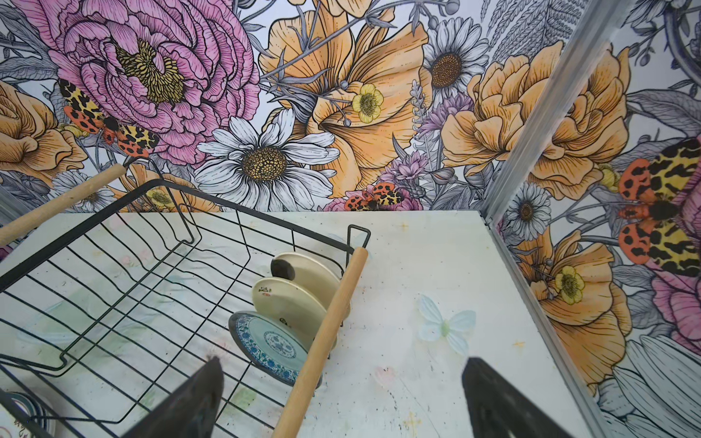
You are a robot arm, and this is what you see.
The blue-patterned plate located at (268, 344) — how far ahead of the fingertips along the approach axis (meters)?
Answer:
0.195 m
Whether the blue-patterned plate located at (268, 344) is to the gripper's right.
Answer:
No
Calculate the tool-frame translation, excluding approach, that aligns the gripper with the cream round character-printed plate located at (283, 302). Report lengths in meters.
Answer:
0.085 m left, then 0.162 m down
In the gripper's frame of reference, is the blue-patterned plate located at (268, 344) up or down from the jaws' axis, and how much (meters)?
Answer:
0.215 m down
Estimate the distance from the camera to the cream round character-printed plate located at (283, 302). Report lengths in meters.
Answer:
0.363 m
